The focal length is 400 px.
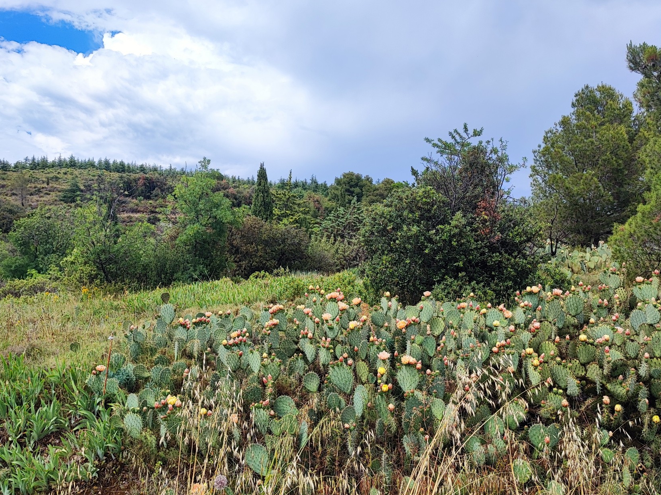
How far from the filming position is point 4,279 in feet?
51.8

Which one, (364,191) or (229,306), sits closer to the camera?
(229,306)

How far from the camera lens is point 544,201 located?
12954 mm

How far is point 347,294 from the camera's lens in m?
6.46

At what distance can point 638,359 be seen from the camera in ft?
8.63

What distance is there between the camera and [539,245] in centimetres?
626

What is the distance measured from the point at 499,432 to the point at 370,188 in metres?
34.8

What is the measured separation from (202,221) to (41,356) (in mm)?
9098

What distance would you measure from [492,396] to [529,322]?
3.05 ft

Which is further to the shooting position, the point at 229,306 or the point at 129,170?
the point at 129,170

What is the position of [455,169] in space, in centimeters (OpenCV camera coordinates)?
(249, -156, 782)

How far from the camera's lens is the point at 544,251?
23.3 ft

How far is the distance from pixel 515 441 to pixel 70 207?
27.0 metres

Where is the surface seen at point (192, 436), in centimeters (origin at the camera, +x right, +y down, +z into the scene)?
(-75, 103, 222)

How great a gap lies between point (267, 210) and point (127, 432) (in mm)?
20510

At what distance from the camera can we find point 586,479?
1.90 m

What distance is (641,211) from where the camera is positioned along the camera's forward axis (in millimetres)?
7342

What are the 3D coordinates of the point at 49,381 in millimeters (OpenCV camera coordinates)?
(-2089, 996, 3024)

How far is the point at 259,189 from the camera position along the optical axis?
2289cm

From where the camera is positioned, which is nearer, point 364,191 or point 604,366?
point 604,366

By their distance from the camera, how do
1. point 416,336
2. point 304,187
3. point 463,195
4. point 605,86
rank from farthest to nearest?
point 304,187
point 605,86
point 463,195
point 416,336

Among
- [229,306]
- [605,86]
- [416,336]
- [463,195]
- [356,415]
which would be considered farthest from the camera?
[605,86]

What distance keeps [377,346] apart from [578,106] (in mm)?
15692
